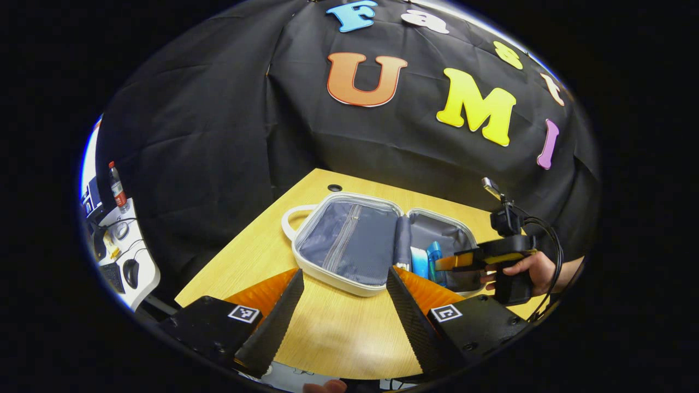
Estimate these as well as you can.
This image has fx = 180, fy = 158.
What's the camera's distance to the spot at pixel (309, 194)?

approximately 53.5 cm

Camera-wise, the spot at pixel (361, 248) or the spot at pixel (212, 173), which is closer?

the spot at pixel (361, 248)

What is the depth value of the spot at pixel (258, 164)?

approximately 65.1 cm

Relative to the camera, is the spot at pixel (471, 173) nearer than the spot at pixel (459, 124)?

no

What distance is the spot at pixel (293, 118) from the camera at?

approximately 60.5 cm

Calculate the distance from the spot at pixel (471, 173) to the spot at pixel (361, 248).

approximately 58.3 cm

